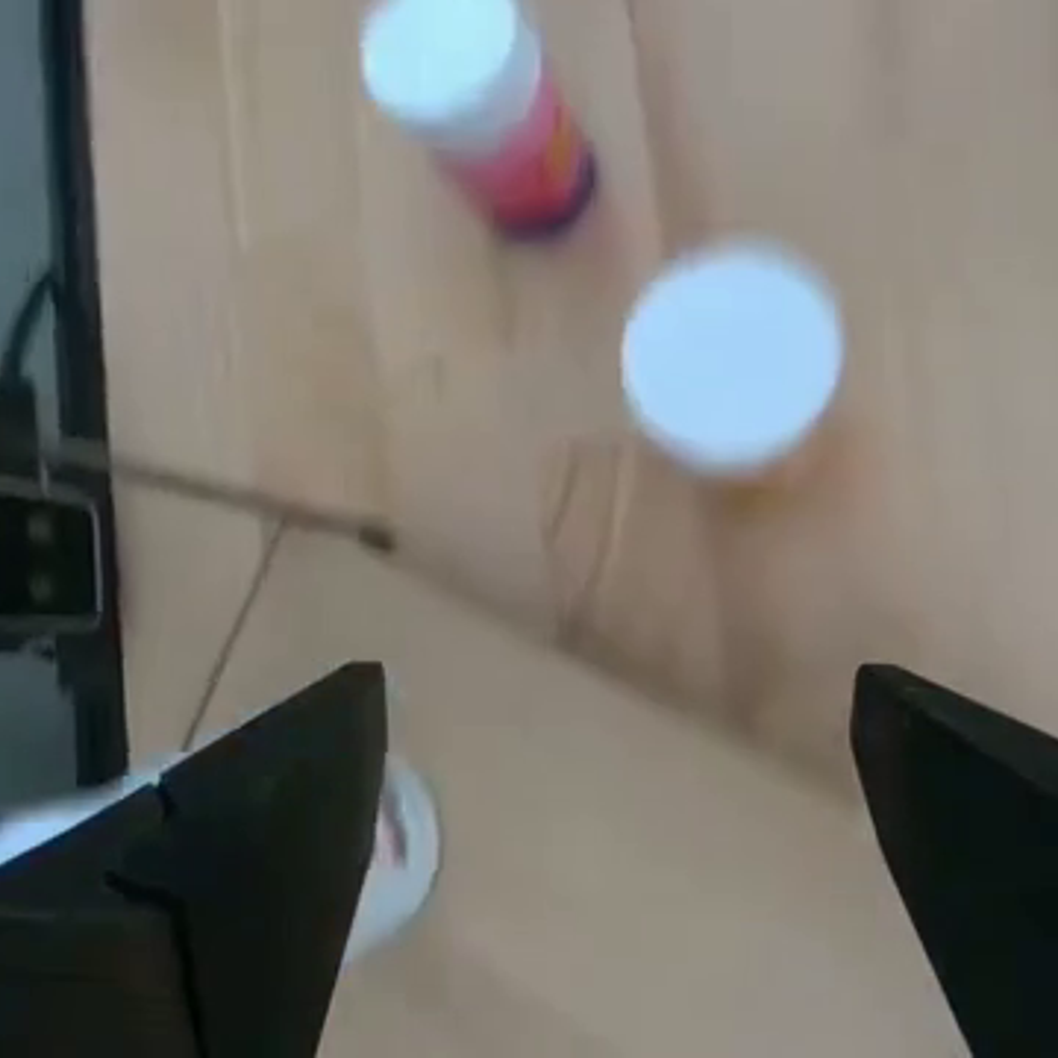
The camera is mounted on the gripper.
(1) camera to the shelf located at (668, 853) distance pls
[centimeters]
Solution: 20.8 centimeters
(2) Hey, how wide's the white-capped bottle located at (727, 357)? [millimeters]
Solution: 45 millimeters
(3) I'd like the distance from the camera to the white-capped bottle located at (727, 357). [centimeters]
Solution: 19.5 centimeters
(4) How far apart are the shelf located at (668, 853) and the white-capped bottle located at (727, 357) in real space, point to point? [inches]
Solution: 4.2 inches
